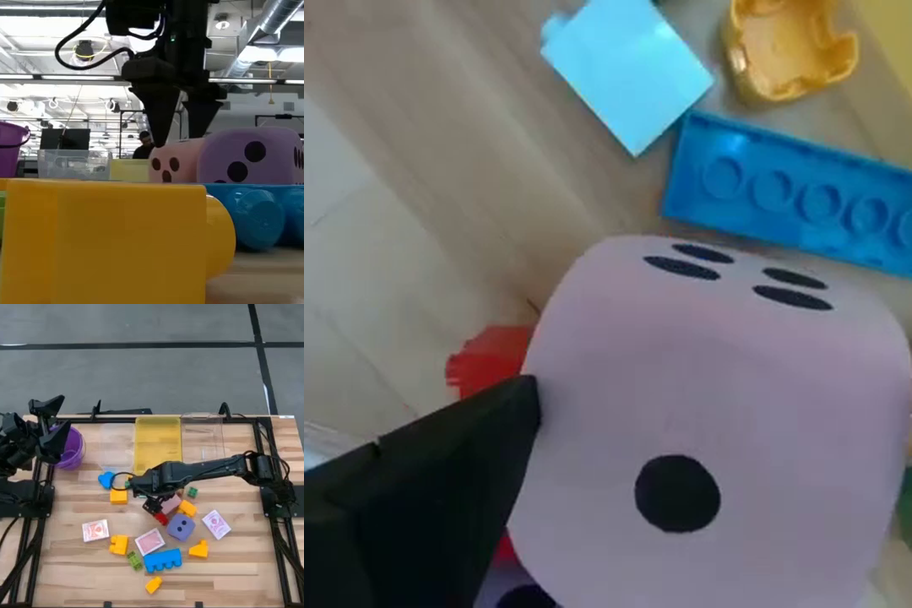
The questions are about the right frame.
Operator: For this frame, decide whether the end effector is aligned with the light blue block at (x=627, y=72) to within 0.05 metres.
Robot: No
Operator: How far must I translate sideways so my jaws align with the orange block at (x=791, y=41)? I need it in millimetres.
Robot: Just about 17 millimetres to the right.
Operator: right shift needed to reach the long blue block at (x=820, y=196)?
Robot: Yes
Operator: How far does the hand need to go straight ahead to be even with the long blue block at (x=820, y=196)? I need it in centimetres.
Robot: Still 7.0 centimetres.
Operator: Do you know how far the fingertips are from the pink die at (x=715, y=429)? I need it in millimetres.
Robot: 9 millimetres.
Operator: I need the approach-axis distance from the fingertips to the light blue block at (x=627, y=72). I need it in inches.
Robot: 2.5 inches or so.
